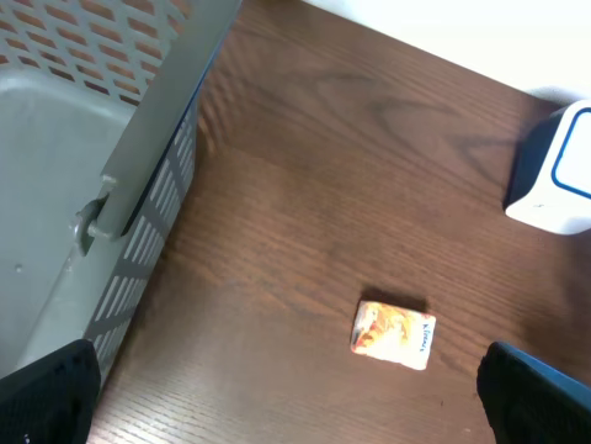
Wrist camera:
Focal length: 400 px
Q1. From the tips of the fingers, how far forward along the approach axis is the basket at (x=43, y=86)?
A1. 356 millimetres

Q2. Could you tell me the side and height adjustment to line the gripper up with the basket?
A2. 250 millimetres left, then 18 millimetres up

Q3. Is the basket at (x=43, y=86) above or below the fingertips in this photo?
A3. above

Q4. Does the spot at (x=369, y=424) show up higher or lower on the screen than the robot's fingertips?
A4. lower

